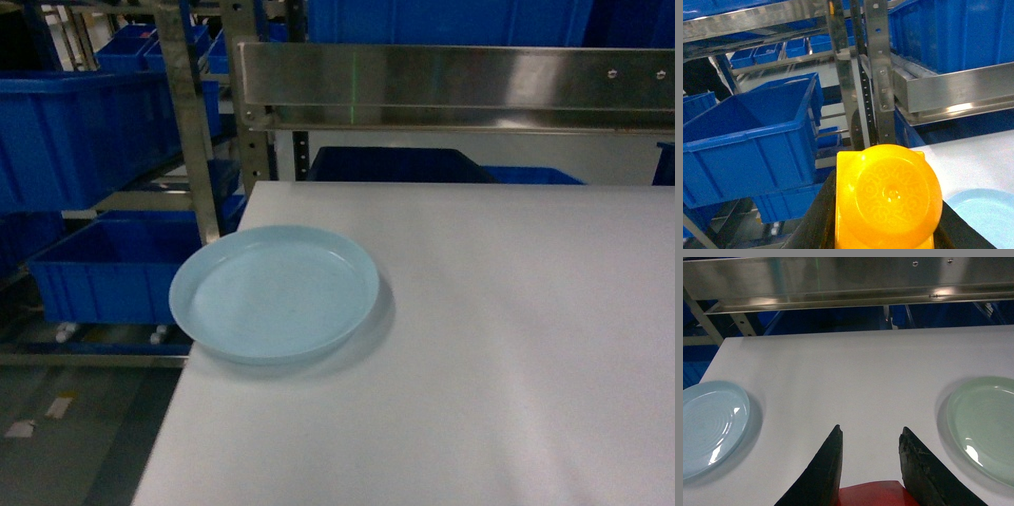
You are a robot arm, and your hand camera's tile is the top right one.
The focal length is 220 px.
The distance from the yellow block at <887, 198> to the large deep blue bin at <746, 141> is 42.8 cm.
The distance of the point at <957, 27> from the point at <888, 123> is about 29.5 cm.
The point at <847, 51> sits 48.2 cm from the camera.
